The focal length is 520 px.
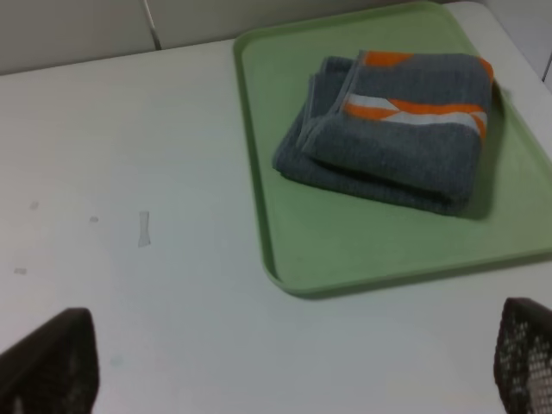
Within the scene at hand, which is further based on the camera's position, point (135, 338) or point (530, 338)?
point (135, 338)

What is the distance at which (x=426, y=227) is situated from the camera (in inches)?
17.85

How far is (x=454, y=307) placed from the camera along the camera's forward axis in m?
0.406

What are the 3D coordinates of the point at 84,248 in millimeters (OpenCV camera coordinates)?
(-171, 36, 467)

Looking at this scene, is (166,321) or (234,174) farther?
(234,174)

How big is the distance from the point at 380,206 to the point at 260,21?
0.309 m

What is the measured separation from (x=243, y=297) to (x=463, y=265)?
178 millimetres

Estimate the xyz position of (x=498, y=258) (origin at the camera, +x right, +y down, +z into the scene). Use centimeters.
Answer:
(17.6, 4.0, 42.3)

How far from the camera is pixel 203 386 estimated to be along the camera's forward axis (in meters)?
0.381

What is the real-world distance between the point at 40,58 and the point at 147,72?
0.131 meters

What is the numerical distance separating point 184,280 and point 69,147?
0.714 feet

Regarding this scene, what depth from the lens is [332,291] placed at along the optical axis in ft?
1.385

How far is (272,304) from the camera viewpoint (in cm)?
41.9

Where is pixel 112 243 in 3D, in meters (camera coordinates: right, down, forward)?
(-0.147, 0.032, 0.470)

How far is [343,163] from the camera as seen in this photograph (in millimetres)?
460

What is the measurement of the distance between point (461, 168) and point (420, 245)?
2.83 inches

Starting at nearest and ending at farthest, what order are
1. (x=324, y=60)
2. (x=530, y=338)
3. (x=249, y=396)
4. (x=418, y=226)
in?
(x=530, y=338), (x=249, y=396), (x=418, y=226), (x=324, y=60)

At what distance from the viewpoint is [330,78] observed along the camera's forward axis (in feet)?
1.790

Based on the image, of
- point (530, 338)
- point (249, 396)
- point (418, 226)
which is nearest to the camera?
point (530, 338)

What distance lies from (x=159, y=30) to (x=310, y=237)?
0.340 meters

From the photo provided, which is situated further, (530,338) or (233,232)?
(233,232)

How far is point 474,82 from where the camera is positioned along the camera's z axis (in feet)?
1.642

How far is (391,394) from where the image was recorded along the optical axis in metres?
0.368
